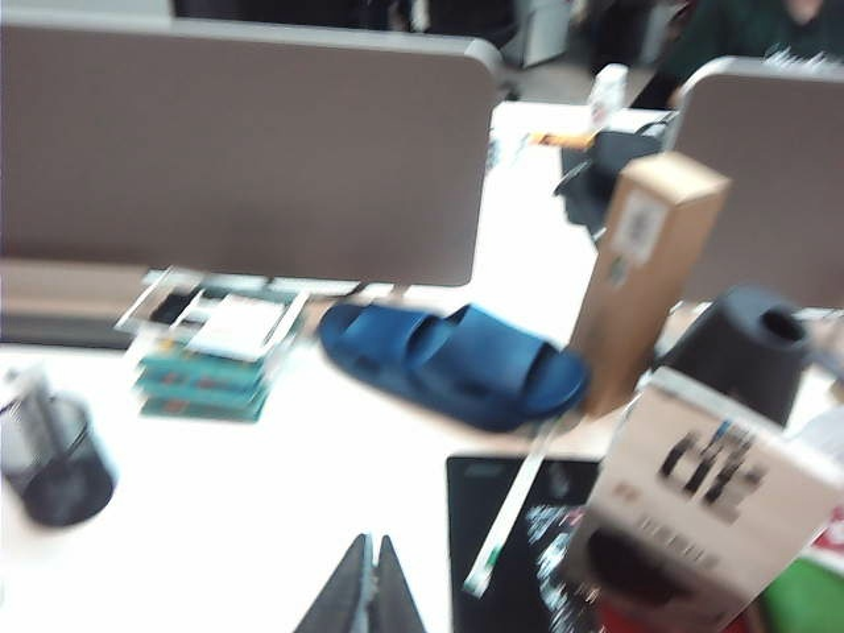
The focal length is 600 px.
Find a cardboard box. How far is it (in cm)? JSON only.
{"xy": [646, 277], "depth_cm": 55.5}
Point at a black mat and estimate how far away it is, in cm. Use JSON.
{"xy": [514, 541], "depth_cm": 56.4}
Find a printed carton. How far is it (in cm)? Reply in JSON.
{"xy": [706, 509], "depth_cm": 39.3}
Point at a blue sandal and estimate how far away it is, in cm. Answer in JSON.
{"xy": [447, 365], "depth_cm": 63.3}
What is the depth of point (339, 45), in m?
0.60
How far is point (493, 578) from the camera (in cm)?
53.8
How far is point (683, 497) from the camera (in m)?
0.40
